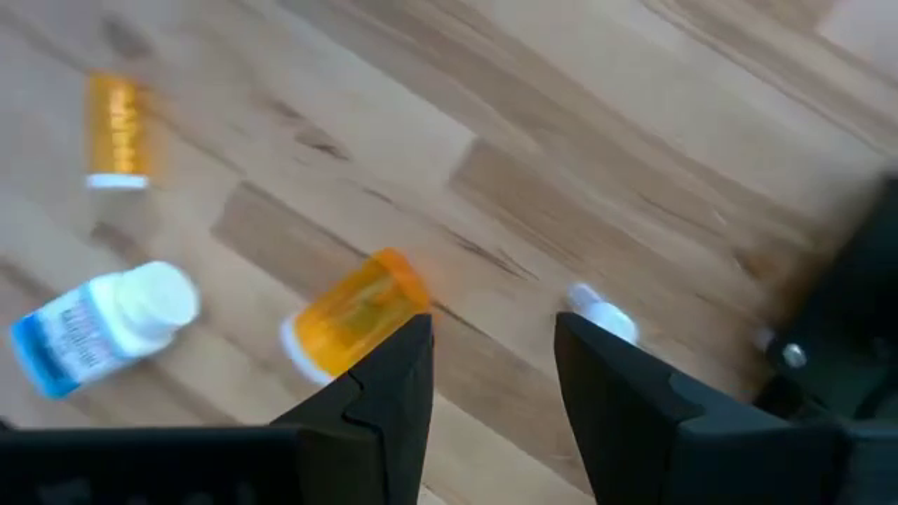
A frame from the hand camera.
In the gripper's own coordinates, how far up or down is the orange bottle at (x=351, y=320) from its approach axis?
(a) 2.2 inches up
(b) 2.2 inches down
b
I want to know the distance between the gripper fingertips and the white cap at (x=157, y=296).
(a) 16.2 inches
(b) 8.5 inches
b
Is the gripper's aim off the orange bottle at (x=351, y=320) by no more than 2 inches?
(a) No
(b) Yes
a
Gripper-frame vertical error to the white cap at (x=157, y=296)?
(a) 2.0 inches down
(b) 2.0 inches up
a
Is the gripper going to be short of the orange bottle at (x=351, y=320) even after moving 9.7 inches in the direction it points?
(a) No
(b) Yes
a
